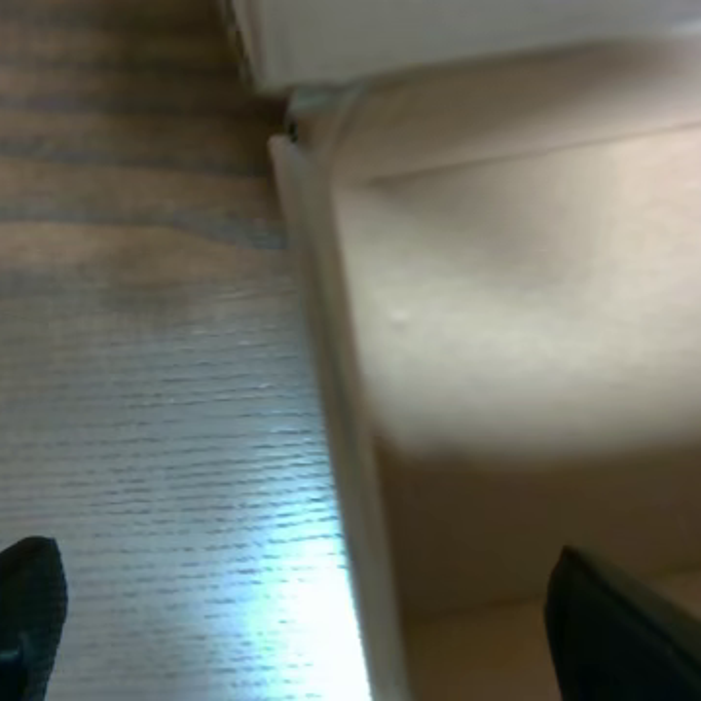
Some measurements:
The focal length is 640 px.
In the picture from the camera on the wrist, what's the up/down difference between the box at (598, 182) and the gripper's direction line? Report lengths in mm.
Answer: Up 38 millimeters
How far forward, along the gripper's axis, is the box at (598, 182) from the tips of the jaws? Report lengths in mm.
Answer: 102 millimeters
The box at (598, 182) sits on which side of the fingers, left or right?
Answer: Right
